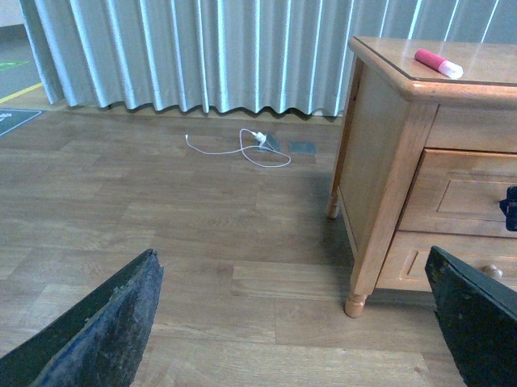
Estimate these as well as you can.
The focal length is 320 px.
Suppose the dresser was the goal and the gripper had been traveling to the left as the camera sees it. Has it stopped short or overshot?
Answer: Overshot.
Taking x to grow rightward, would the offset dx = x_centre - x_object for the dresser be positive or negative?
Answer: Negative.
